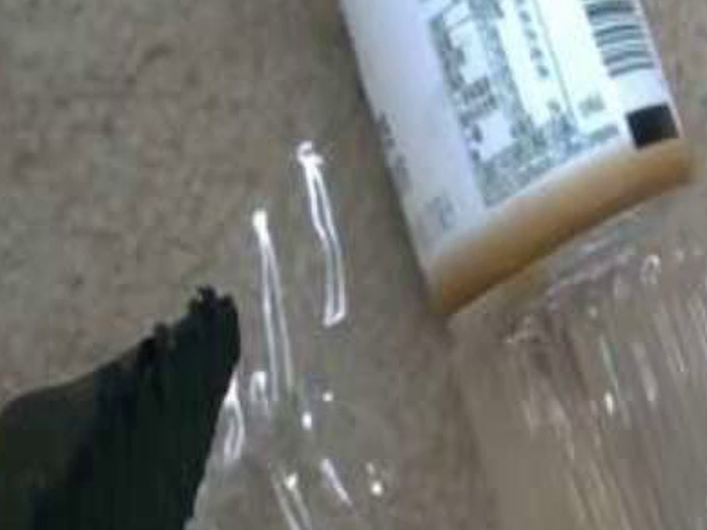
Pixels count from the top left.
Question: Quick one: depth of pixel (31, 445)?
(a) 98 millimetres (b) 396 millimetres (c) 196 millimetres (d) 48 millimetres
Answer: a

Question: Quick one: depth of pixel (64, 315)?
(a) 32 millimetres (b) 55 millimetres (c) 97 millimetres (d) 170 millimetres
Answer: d

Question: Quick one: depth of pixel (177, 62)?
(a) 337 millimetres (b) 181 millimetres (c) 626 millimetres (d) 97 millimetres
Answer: b

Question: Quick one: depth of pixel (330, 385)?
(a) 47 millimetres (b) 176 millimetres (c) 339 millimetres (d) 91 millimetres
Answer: b

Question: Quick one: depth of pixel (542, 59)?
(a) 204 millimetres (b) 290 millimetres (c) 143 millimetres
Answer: c

